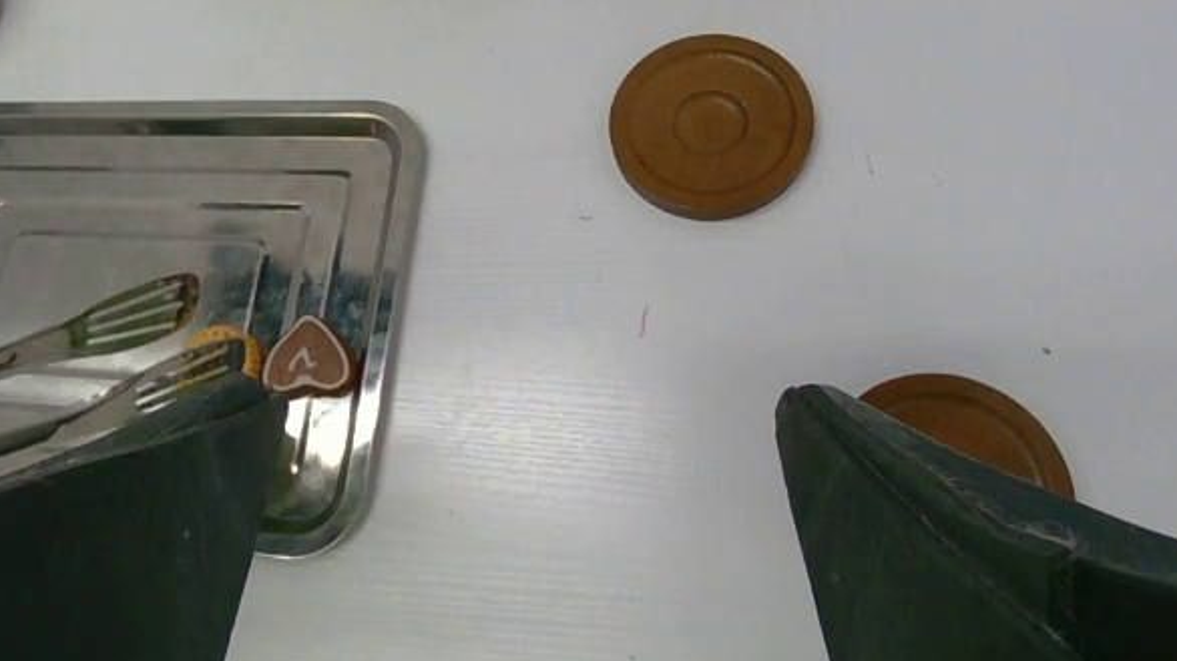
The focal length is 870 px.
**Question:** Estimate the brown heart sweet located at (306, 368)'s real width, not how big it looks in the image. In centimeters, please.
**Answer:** 4.5 centimeters

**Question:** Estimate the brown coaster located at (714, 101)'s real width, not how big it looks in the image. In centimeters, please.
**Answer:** 10.7 centimeters

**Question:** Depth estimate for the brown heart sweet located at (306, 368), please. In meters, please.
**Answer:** 0.460 meters

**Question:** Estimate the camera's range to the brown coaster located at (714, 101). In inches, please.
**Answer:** 18.7 inches

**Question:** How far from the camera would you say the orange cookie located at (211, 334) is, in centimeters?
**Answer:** 47.8 centimeters

